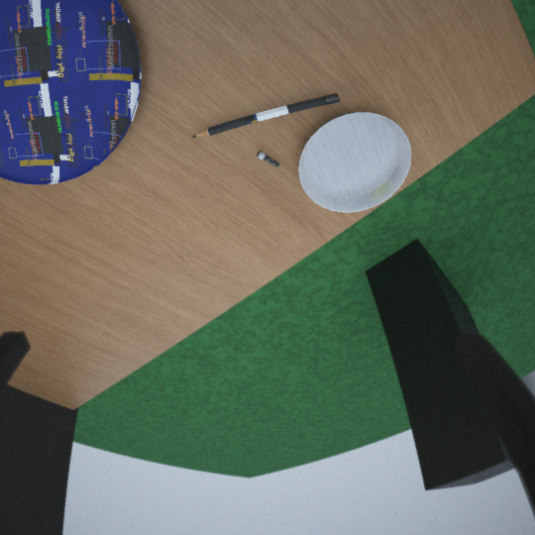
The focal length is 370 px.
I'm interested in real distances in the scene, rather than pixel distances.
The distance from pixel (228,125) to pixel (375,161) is 15.8 cm.
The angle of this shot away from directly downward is 47 deg.
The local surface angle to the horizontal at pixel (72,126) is 0 deg.
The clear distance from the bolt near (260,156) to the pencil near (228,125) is 3.0 cm.
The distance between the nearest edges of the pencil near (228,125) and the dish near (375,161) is 1.2 cm.
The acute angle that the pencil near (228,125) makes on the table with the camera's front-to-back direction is 80 deg.
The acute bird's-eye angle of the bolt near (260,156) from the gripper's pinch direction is 37 deg.
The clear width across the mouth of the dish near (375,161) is 11.6 cm.
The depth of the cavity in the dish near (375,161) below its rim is 1.5 cm.
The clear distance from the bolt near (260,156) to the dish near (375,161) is 2.0 cm.
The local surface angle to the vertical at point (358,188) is 90 deg.
